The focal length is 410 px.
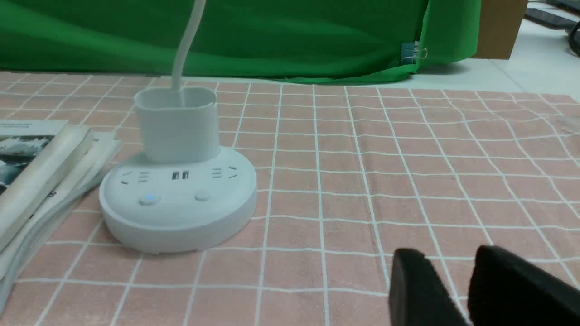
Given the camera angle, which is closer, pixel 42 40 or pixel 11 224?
pixel 11 224

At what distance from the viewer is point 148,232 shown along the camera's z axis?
1.033ft

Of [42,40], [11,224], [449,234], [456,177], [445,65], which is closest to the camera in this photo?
[11,224]

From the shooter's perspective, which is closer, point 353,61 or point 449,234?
point 449,234

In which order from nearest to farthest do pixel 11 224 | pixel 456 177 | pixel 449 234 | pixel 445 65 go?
pixel 11 224, pixel 449 234, pixel 456 177, pixel 445 65

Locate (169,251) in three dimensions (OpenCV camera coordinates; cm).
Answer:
(-9.5, 6.6, 32.5)

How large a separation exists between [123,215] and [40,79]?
1.254 feet

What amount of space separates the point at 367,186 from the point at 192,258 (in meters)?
0.19

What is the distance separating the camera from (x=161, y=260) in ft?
1.05

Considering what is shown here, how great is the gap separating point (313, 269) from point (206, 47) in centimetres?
42.9

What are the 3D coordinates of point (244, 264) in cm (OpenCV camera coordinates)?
(-3.6, 7.6, 32.2)

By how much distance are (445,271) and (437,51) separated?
435 mm

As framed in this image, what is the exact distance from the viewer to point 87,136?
1.396 ft

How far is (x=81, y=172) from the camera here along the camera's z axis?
0.41m

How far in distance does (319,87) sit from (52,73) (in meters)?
0.39

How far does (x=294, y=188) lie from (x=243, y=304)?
14.3 centimetres

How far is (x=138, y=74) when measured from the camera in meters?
0.63

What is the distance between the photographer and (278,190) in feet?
1.32

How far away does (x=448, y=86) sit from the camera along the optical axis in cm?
63.5

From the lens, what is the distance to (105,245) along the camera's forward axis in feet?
1.09

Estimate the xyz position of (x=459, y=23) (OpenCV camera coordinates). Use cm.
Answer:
(25.9, -22.1, 63.1)

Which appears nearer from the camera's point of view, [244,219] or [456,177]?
[244,219]

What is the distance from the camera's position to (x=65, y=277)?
0.30 meters
